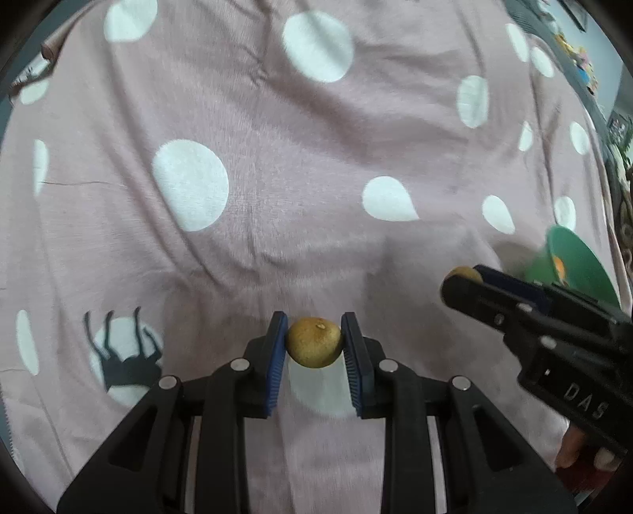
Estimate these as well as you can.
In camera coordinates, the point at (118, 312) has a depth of 5.1 in.
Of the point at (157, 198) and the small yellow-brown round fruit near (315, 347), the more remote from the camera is the point at (157, 198).
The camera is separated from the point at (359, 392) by 2.9 in.
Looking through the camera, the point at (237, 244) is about 7.2 in away.
